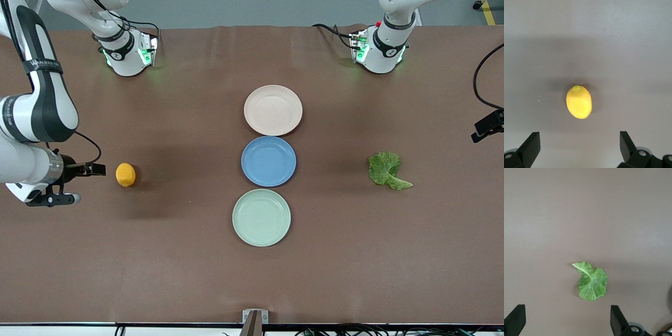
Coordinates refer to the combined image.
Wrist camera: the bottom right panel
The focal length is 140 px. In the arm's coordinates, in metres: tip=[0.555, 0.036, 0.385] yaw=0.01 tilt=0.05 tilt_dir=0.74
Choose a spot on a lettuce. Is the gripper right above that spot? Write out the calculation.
Lettuce: at (591, 281)
Going straight down, the gripper lands at: (570, 269)
Offset right in the image ≈ 0.077 m
Offset up in the image ≈ -0.045 m
Image right, in the arm's axes = (cos(yaw), sin(yaw)) = (cos(0.01), sin(0.01)) = (1.000, 0.010)
Image up, in the arm's axes = (-sin(yaw), cos(yaw)) = (-0.010, 1.000)
Move = offset right × image right + offset up × image up = 0.077 × (1.000, 0.010) + (-0.045) × (-0.010, 1.000) = (0.077, -0.044) m
New position = tip + move = (0.555, 0.036) + (0.077, -0.044) = (0.632, -0.008) m
Length of the move = √(0.077² + (-0.044)²) = 0.089 m
Lined up (within 0.02 m)? 0.089 ≥ 0.02, so no
